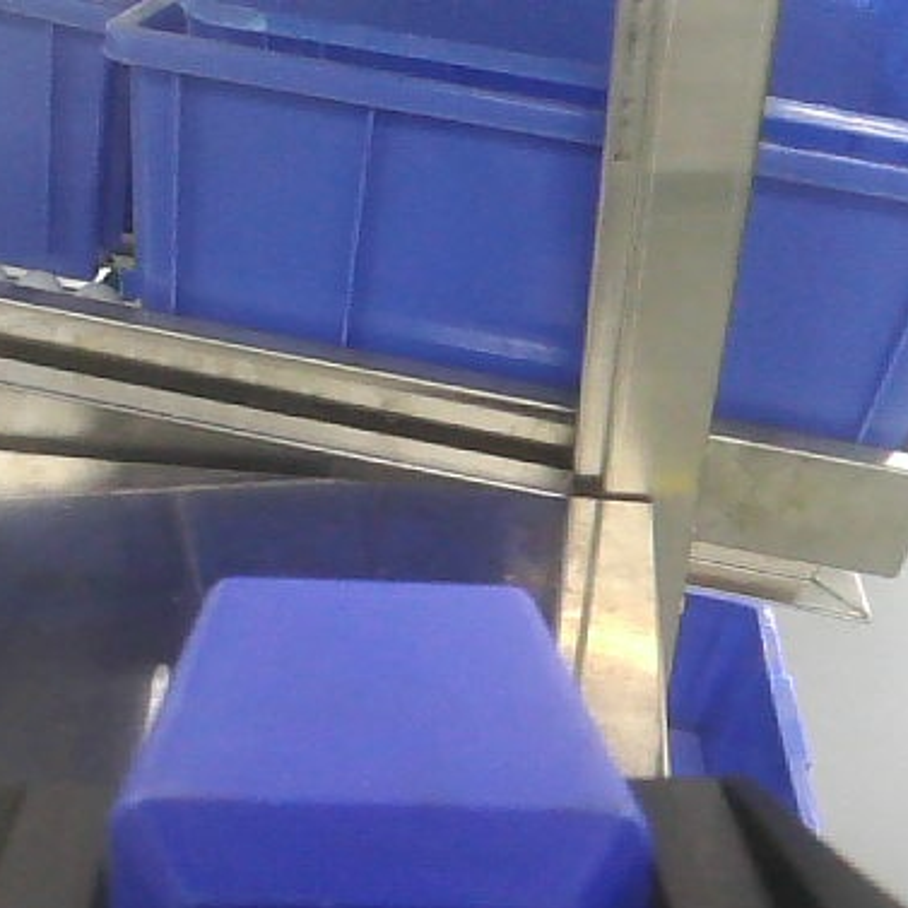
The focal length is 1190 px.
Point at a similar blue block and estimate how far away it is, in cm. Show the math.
Location: (381, 848)
Endpoints: (114, 868), (649, 868)
Span in the image = 649 − 114 = 535 px
True span ≈ 4.0 cm
Depth = focal length × true span ÷ span in the image = 1190 × 4.0 ÷ 535 = 8.9 cm
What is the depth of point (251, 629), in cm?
11.7
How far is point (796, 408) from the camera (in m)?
0.659
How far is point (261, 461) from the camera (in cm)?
65.1
